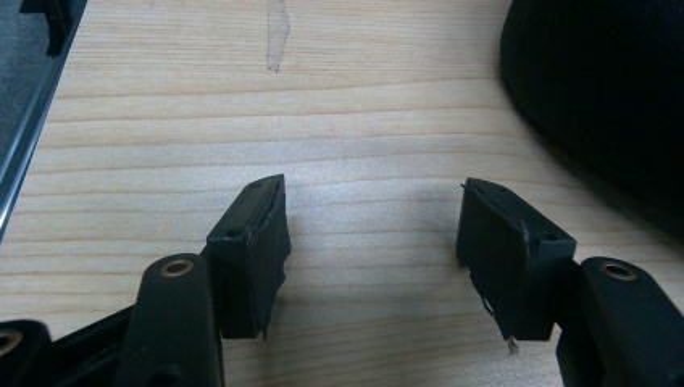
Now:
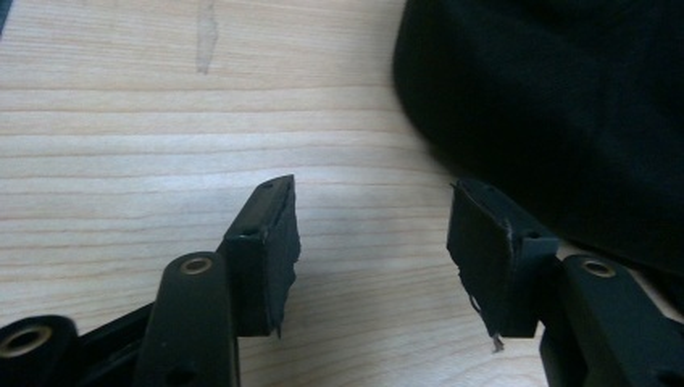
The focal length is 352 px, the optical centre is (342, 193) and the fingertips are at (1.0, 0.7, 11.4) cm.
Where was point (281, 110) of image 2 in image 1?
[364, 111]
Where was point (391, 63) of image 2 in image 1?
[495, 51]
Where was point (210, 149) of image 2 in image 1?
[282, 158]
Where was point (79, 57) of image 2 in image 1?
[145, 60]
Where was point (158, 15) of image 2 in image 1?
[226, 11]
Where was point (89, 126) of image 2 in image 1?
[153, 134]
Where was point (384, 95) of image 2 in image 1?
[488, 90]
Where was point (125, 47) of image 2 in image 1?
[191, 47]
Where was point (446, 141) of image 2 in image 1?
[562, 136]
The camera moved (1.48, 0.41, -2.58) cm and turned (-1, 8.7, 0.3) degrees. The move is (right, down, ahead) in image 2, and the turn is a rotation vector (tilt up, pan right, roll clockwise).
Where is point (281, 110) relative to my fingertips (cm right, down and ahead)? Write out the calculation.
Same point in image 1: (364, 111)
Lens distortion: small
Without the rotation = (364, 111) rotated by (1, -8.7, -0.3) degrees = (310, 104)
Shift in x = 310 - 281 = 29 px
Pixels from centre = 310 - 342 = -32 px
Depth = (focal length * move right - pixels from centre * move ahead) / shift = (352 * 1.48 - (-32) * (-2.58)) / 29 = (520.96 - 82.56) / 29 = 438.4 / 29 = 15.1 cm
Right of the camera = (x - centre x) * depth / focal length = (281 - 342) * 15.1 / 352 = -2.6 cm
Down from the camera = (y - centre y) * depth / focal length = (110 - 193) * 15.1 / 352 = -3.6 cm
From the fingertips = (right, down, depth) - fingertips = (-2.6, -3.6, 15.1) - (1.0, 0.7, 11.4) = (-3.6, -4.3, 3.7) cm
Would the fingertips close on that exact spot? no
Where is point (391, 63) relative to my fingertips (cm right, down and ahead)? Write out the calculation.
Same point in image 1: (495, 51)
Lens distortion: small
Without the rotation = (495, 51) rotated by (1, -8.7, -0.3) degrees = (435, 51)
Shift in x = 435 - 391 = 44 px
Pixels from centre = 435 - 342 = 93 px
Depth = (focal length * move right - pixels from centre * move ahead) / shift = (352 * 1.48 - 93 * (-2.58)) / 44 = (520.96 - (-239.94)) / 44 = 760.9 / 44 = 17.3 cm
Right of the camera = (x - centre x) * depth / focal length = (391 - 342) * 17.3 / 352 = 2.4 cm
Down from the camera = (y - centre y) * depth / focal length = (63 - 193) * 17.3 / 352 = -6.4 cm
From the fingertips = (right, down, depth) - fingertips = (2.4, -6.4, 17.3) - (1.0, 0.7, 11.4) = (1.4, -7.1, 5.9) cm
Would the fingertips close on that exact spot? no
